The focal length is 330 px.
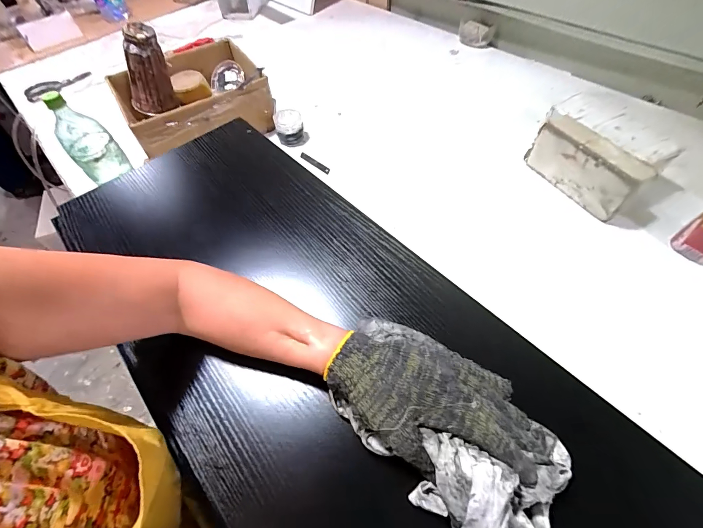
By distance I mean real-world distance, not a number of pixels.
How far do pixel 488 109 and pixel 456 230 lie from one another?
18.95 inches

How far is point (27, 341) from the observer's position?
221mm

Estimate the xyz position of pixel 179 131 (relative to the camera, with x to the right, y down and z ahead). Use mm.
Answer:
(-374, -289, 720)

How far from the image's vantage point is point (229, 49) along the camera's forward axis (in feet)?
2.930

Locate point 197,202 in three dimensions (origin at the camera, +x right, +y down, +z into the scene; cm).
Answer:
(-32.5, -13.0, 69.4)

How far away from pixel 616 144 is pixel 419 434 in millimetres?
665

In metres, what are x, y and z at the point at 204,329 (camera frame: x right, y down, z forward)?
(-0.140, 0.063, 0.315)

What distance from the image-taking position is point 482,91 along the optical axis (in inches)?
46.03

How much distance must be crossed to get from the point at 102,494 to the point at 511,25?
1323 mm

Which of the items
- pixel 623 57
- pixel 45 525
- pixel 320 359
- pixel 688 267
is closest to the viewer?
pixel 45 525

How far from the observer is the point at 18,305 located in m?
0.207

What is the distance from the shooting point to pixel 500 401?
0.938 ft

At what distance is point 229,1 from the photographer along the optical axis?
4.383 feet

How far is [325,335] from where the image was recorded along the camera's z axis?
30.9 centimetres

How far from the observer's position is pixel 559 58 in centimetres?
102.6

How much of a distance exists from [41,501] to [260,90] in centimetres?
80.8

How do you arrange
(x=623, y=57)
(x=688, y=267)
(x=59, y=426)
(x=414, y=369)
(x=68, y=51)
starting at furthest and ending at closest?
(x=68, y=51), (x=623, y=57), (x=688, y=267), (x=414, y=369), (x=59, y=426)

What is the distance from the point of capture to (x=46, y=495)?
0.174m

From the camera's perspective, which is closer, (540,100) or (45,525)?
(45,525)

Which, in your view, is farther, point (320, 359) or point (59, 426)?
point (320, 359)

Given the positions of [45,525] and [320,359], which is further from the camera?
[320,359]

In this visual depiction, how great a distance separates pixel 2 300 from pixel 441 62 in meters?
1.281

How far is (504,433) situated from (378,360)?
0.354ft
